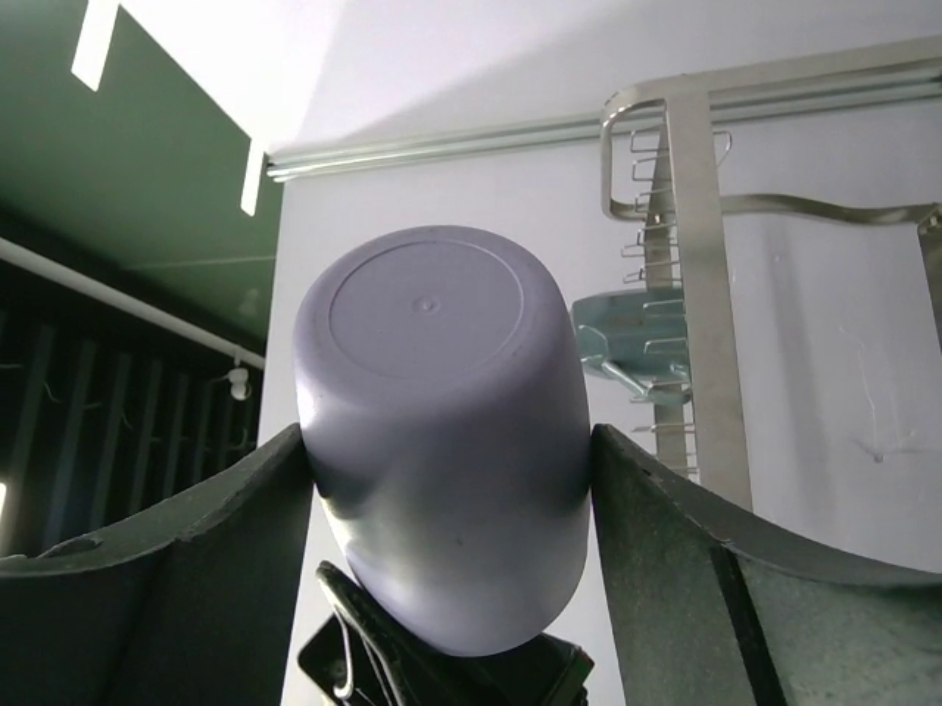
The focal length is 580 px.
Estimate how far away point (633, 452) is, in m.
0.122
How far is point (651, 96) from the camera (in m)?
0.431
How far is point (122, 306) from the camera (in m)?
1.827
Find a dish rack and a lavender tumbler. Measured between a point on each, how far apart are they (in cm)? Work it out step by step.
Dish rack: at (668, 118), depth: about 42.2 cm
Lavender tumbler: at (443, 408), depth: about 10.1 cm
Gap across the image: about 23.9 cm
Depth gap = 42.2 - 10.1 = 32.1 cm
Total distance = sqrt(gap across the image^2 + depth gap^2) = sqrt(23.9^2 + 32.1^2) = 40.0 cm
